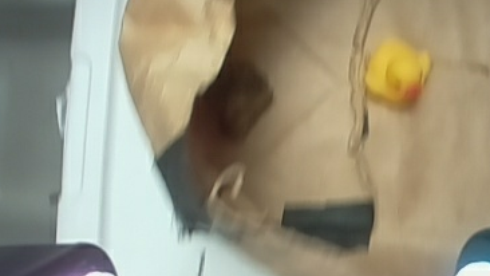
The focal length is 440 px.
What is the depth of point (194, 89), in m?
0.134
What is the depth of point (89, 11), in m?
0.275
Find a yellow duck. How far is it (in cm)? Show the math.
Pixel: (398, 69)
Edges: (368, 61), (424, 83)
Size in pixels = √((424 - 368)² + (83 - 61)²) = 60 px
Physical size ≈ 3.1 cm
Distance from the camera = focal length · physical size / size in pixels = 440 · 3.1 / 60 = 22.7 cm
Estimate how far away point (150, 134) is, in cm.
13.8
